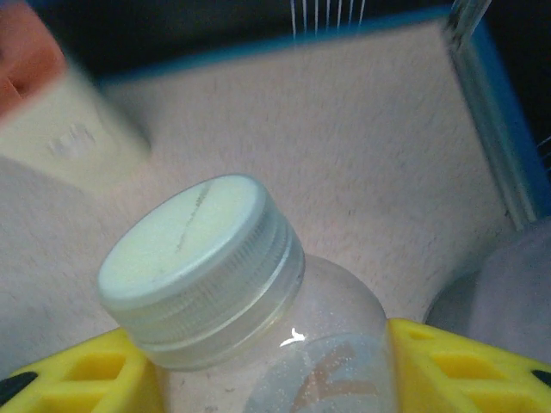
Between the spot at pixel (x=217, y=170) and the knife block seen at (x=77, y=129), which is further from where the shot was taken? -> the spot at pixel (x=217, y=170)
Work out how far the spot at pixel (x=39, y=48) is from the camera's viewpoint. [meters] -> 0.337 meters
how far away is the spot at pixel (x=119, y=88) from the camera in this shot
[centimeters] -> 56.3 centimeters
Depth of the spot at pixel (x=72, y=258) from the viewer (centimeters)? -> 48.9 centimeters
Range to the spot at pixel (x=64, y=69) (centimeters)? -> 32.8 centimeters
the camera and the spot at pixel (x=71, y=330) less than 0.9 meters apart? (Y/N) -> Y
